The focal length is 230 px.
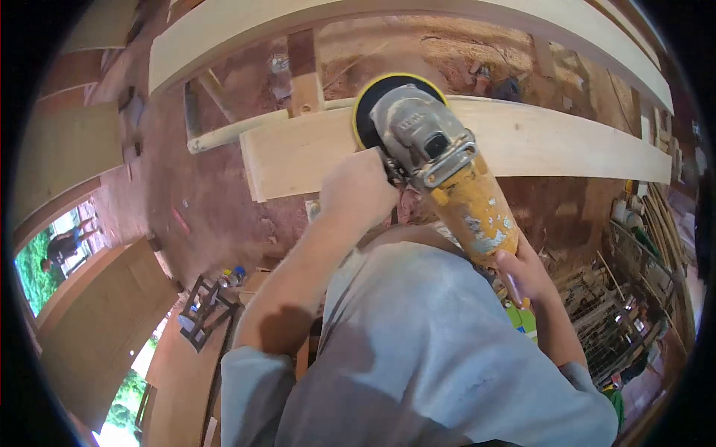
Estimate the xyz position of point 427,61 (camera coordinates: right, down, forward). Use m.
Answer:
(0.327, -0.849, 0.925)

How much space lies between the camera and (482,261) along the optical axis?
0.315m

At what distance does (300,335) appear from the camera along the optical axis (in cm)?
25.9

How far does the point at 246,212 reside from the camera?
4.505ft

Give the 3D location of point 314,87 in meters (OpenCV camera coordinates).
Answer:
(-0.094, -0.265, 0.376)

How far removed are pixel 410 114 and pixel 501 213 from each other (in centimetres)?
18.5

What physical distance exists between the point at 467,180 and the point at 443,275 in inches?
5.11

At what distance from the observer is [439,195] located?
277 millimetres

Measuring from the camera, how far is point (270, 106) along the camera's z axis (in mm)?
1025

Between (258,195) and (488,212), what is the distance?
42.6 cm

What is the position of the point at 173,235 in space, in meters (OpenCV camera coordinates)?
(-1.600, 0.086, 1.434)

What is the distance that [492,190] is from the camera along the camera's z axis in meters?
0.273

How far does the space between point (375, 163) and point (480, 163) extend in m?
0.135

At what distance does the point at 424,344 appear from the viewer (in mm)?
191

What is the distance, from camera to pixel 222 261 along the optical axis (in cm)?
155.6

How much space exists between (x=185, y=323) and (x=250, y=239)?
81.2 cm

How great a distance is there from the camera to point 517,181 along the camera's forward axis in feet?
4.073

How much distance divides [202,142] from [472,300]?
685 millimetres
